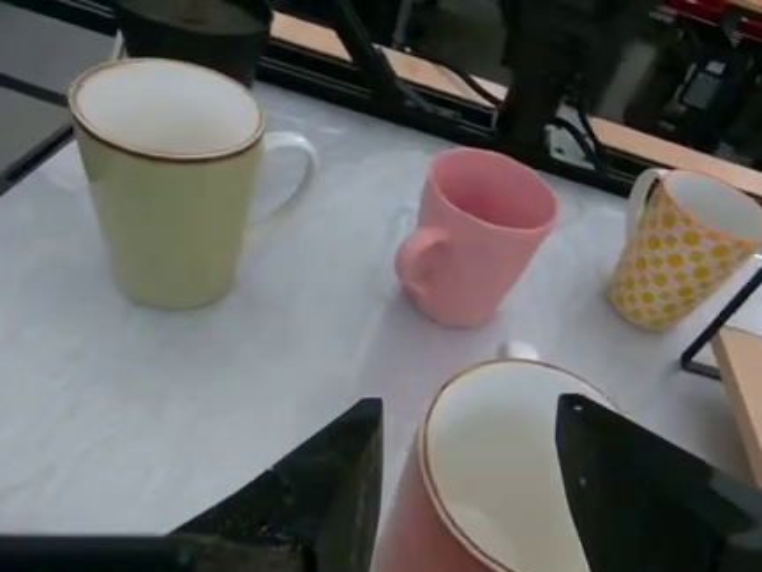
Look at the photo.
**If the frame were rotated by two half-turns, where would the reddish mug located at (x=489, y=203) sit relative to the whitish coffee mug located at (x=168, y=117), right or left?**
right

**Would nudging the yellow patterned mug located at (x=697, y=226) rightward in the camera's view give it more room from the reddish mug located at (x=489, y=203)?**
yes

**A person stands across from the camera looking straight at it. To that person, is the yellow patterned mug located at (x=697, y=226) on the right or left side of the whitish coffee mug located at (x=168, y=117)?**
left

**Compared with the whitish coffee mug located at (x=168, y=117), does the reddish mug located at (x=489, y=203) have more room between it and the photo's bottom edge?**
no

